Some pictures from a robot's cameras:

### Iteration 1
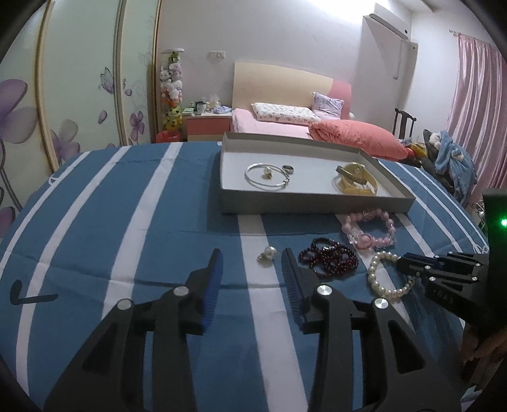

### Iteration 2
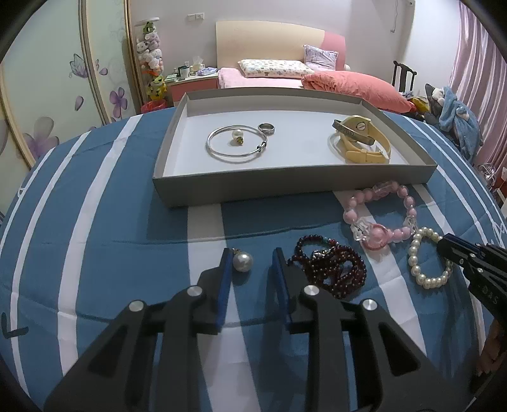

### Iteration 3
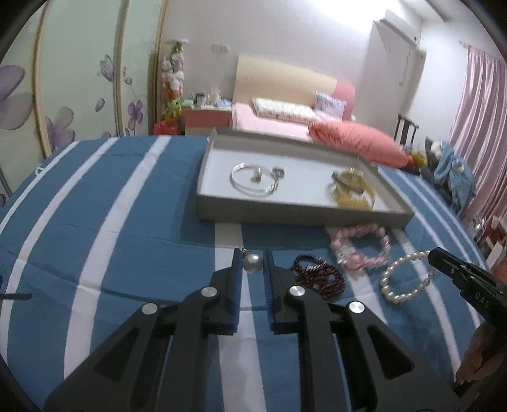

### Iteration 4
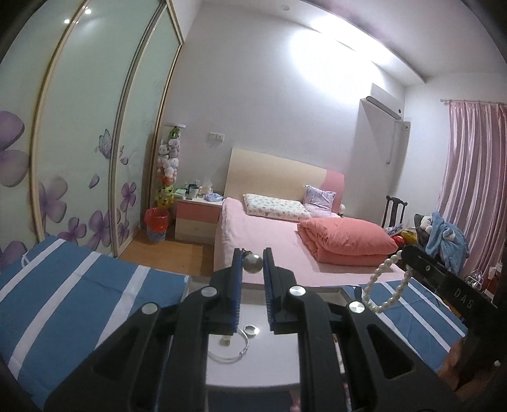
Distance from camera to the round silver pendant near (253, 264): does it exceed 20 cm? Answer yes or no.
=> no
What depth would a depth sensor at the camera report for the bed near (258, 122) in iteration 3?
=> 153.4 cm
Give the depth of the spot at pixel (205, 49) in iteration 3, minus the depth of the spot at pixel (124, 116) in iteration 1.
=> 39.0 cm
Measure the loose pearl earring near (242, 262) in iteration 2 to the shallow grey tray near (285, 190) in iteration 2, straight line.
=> 7.1 cm
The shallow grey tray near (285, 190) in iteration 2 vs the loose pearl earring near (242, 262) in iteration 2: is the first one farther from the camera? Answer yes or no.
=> yes
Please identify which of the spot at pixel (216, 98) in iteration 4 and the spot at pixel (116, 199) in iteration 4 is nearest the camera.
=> the spot at pixel (116, 199) in iteration 4
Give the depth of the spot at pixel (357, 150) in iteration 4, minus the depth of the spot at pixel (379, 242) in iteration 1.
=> 216.4 cm
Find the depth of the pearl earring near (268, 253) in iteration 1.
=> 18.3 cm
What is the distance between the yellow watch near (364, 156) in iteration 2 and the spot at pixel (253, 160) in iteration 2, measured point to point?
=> 12.4 cm
